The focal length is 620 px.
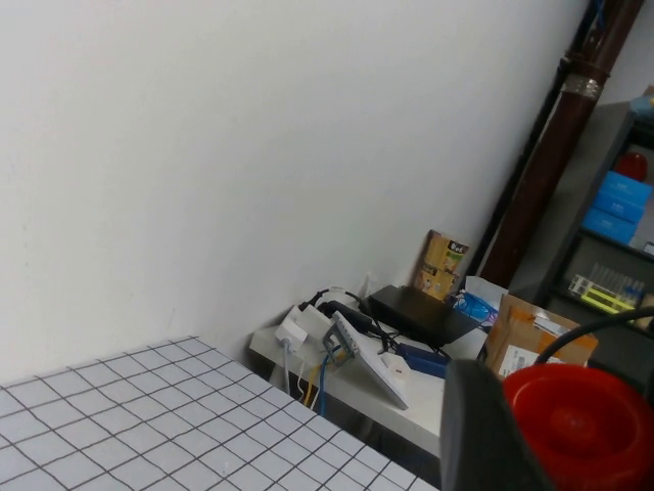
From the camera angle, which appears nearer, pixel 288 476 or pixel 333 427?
pixel 288 476

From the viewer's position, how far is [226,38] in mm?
739

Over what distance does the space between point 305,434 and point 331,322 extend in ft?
1.26

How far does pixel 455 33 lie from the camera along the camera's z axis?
1.32m

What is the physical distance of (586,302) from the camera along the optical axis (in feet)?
8.35

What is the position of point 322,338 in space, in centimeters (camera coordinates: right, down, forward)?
(-1.3, 16.5, 119.0)

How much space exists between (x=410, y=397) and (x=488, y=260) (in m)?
1.49

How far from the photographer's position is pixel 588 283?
100.10 inches

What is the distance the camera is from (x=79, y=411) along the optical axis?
2.268 feet

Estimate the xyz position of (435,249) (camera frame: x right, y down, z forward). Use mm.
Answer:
(304, -8, 1775)

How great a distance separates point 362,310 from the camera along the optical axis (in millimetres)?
1440

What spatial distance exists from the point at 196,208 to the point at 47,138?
261 mm

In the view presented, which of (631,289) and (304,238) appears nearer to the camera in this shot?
(304,238)

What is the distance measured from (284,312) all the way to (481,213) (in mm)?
1256

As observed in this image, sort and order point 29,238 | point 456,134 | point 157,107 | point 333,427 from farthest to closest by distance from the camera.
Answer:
1. point 456,134
2. point 333,427
3. point 157,107
4. point 29,238

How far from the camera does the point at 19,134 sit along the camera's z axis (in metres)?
0.56

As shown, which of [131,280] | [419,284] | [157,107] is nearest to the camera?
[157,107]

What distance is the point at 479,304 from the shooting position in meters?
1.70

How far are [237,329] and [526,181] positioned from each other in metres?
1.67

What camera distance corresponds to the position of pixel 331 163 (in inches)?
43.28

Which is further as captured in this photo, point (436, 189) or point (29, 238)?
point (436, 189)

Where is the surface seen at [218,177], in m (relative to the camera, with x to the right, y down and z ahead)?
(-0.150, -0.101, 0.841)

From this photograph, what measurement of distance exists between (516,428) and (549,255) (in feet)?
8.21
